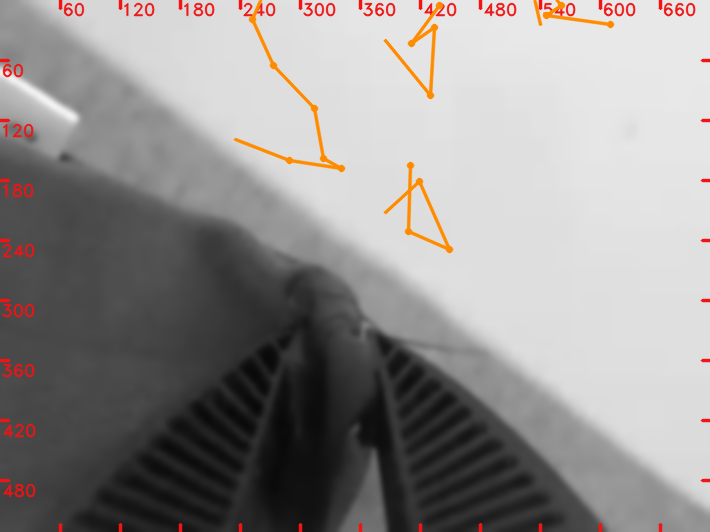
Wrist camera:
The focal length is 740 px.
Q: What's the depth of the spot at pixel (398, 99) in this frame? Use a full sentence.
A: From the lens, the spot at pixel (398, 99) is about 33 cm away.
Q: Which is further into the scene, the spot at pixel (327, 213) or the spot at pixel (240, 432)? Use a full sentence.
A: Comparing the spot at pixel (327, 213) with the spot at pixel (240, 432), the object at greater depth is the spot at pixel (327, 213).
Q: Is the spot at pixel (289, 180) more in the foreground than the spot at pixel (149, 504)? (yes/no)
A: No.
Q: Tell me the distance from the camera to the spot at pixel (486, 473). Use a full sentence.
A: The distance from the camera to the spot at pixel (486, 473) comes out to 10 cm.
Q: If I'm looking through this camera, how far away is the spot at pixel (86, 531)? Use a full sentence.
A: Relative to the camera, the spot at pixel (86, 531) sits at a depth of 8 cm.
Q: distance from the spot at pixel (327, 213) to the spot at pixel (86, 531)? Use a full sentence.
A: The vector from the spot at pixel (327, 213) to the spot at pixel (86, 531) has a length of 27 cm.
